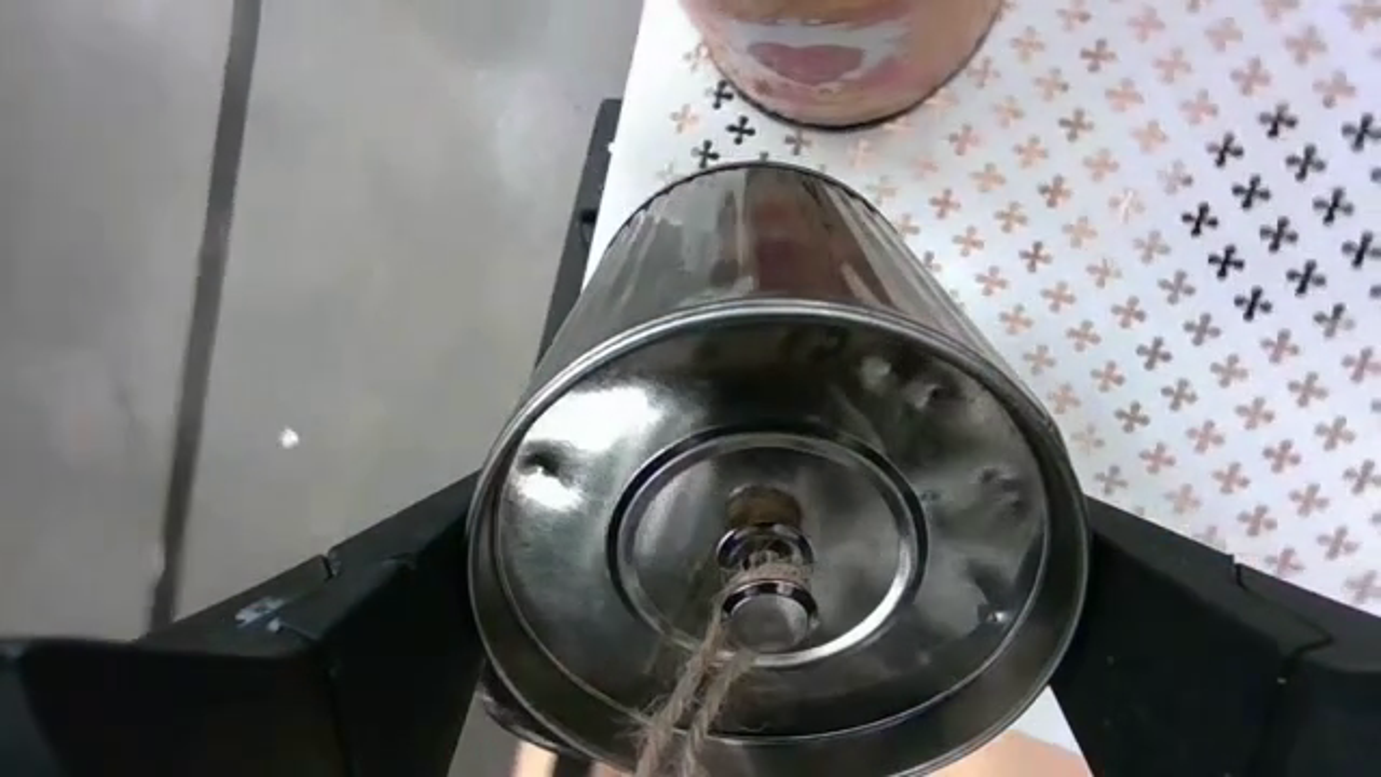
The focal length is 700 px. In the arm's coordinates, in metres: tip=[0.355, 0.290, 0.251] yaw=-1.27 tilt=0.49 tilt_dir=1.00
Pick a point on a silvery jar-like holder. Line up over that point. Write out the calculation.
Silvery jar-like holder: at (780, 370)
Going straight down, the gripper lands at: (760, 517)
Error right in the image ≈ 0.011 m
Error up in the image ≈ 0.021 m
Image right, in the arm's axes = (cos(yaw), sin(yaw)) = (cos(-1.27), sin(-1.27)) = (0.296, -0.955)
Image up, in the arm's axes = (-sin(yaw), cos(yaw)) = (0.955, 0.296)
Move = error right * image right + error up * image up = 0.011 * (0.296, -0.955) + 0.021 * (0.955, 0.296) = (0.023, -0.004) m
New position = tip + move = (0.355, 0.290) + (0.023, -0.004) = (0.378, 0.286) m
Length of the move = sqrt(0.023^2 + (-0.004)^2) = 0.023 m
Lined up before the move (within 0.02 m)? 0.023 >= 0.02, so no
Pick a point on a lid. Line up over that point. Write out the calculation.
Lid: at (529, 486)
Going straight down, the gripper lands at: (760, 517)
Error right in the image ≈ -0.018 m
Error up in the image ≈ 0.008 m
Image right, in the arm's axes = (cos(yaw), sin(yaw)) = (cos(-1.27), sin(-1.27)) = (0.296, -0.955)
Image up, in the arm's axes = (-sin(yaw), cos(yaw)) = (0.955, 0.296)
Move = error right * image right + error up * image up = -0.018 * (0.296, -0.955) + 0.008 * (0.955, 0.296) = (0.002, 0.020) m
New position = tip + move = (0.355, 0.290) + (0.002, 0.020) = (0.357, 0.310) m
Length of the move = sqrt(0.002^2 + 0.020^2) = 0.02010 m
Lined up before the move (within 0.02 m)? 0.02010 >= 0.02, so no
